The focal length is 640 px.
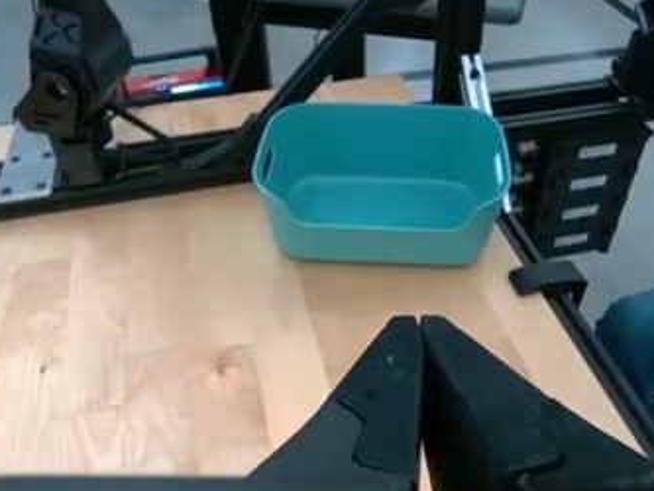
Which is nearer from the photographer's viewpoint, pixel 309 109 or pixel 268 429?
pixel 268 429

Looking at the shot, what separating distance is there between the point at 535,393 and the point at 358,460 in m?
0.027

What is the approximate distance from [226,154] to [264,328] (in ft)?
0.666

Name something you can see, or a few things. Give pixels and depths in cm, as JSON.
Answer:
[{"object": "tray", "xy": [381, 181], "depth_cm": 60.5}]

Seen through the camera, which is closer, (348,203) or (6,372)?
(6,372)

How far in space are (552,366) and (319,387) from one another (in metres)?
0.169

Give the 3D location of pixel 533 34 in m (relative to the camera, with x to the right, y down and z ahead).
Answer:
(0.922, -0.943, 2.794)

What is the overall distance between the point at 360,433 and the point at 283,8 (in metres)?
0.840

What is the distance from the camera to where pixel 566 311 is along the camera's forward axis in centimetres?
49.3

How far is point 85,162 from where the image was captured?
0.590 metres

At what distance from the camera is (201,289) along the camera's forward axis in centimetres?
52.4

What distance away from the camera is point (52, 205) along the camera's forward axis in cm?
60.2

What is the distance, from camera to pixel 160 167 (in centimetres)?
62.7

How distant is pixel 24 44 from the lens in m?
2.852

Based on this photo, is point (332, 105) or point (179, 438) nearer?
point (179, 438)

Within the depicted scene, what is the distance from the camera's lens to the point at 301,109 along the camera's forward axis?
57.7 cm

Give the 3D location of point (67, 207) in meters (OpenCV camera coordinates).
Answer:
(-0.242, -0.036, 0.606)

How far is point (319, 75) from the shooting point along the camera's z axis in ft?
1.895
